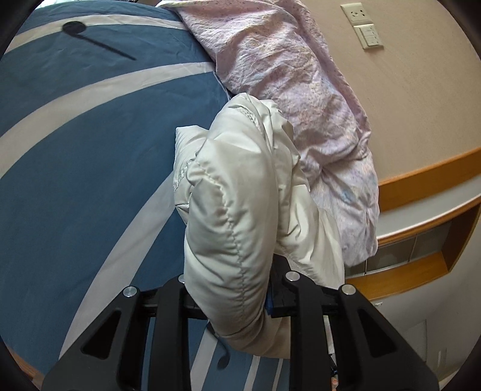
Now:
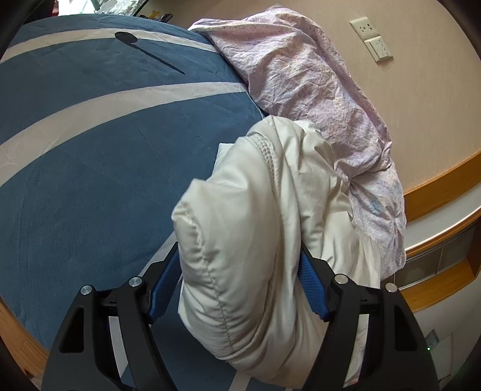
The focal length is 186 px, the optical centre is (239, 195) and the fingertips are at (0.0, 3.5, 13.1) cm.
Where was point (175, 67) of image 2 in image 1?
[125, 53]
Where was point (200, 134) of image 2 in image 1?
[143, 133]
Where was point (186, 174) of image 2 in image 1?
[121, 188]
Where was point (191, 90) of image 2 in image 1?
[140, 79]
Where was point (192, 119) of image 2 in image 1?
[134, 117]
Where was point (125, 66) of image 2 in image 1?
[65, 65]
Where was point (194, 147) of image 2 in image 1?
[134, 150]
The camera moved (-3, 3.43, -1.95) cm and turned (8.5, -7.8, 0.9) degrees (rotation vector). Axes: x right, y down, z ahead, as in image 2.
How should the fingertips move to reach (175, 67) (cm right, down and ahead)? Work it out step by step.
Match in image 1: (125, 53)
Lens distortion: too large to triangulate
Depth by eye ≈ 20.4 cm
Right of the camera ≈ -9.1 cm
Down from the camera ≈ -18.2 cm
Offset = (right, down, depth) - fingertips = (-9.1, -18.2, 20.4) - (0.0, 3.5, 13.1) = (-9.1, -21.7, 7.3) cm
Between the fingers? no
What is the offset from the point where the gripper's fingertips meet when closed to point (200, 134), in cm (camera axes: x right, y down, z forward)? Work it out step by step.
Match in image 1: (143, 133)
Lens distortion: too large to triangulate
Depth by eye ≈ 20.2 cm
Right of the camera ≈ -4.5 cm
Down from the camera ≈ -7.1 cm
Offset = (right, down, depth) - fingertips = (-4.5, -7.1, 20.2) - (0.0, 3.5, 13.1) = (-4.5, -10.6, 7.1) cm
Between the fingers? no
